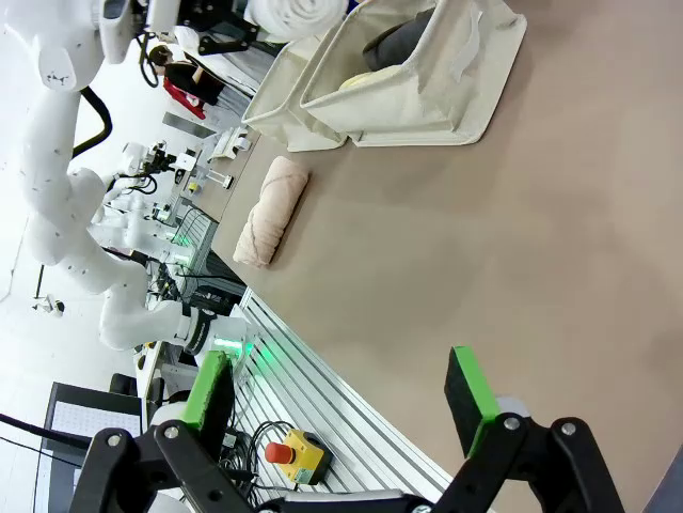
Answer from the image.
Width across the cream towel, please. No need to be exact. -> 3 inches
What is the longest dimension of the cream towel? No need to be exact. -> 8 inches
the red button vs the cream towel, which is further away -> the cream towel
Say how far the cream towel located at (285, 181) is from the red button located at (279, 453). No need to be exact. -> 19 inches
